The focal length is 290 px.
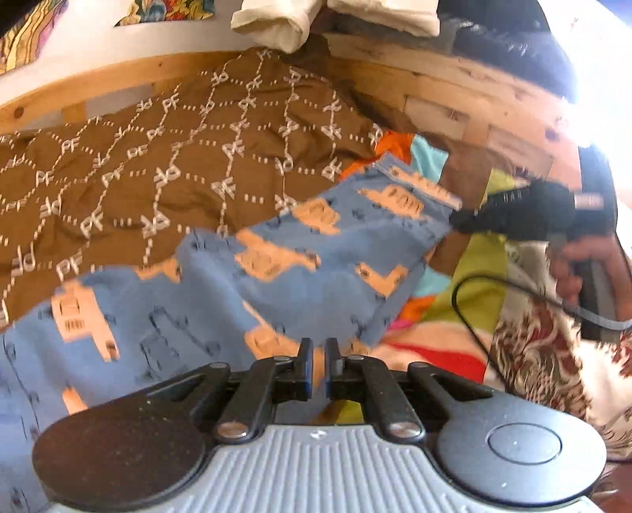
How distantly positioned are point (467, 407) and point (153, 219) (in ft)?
0.989

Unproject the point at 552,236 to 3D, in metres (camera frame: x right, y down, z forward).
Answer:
(0.207, -0.033, 0.198)

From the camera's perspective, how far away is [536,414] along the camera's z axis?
0.173ft

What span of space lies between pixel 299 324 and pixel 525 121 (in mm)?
557

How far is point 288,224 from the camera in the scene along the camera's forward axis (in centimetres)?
31.2

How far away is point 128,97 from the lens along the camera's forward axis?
377 mm

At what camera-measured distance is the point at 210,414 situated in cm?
7.1

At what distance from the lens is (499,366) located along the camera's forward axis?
0.730ft

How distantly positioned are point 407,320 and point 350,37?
2.130 feet

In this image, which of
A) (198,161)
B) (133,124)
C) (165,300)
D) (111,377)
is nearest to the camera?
(111,377)

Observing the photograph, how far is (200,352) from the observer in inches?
7.34

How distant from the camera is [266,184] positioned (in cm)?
35.1

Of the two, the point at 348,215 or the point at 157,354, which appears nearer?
the point at 157,354

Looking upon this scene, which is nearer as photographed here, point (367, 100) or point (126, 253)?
point (126, 253)

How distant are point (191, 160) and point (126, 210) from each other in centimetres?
10.1

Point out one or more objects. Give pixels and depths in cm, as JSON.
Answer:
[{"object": "blue pants", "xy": [245, 276], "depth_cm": 24.7}, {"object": "brown PF-patterned blanket", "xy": [118, 169], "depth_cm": 28.2}]

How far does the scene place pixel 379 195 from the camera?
351 millimetres

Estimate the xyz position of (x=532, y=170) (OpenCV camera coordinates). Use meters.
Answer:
(0.427, -0.208, 0.445)
